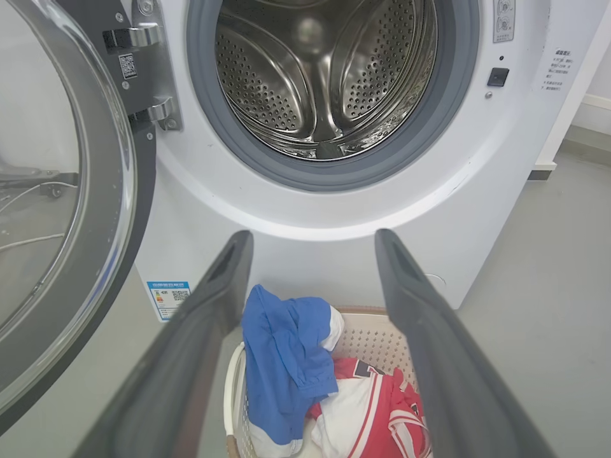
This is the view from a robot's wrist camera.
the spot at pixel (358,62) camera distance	723 millimetres
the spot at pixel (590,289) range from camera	744 millimetres
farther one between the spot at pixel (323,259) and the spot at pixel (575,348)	the spot at pixel (575,348)
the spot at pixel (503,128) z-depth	411 millimetres
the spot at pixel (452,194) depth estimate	464 millimetres
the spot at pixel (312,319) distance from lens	469 millimetres
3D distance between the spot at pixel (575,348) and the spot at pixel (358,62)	788 millimetres
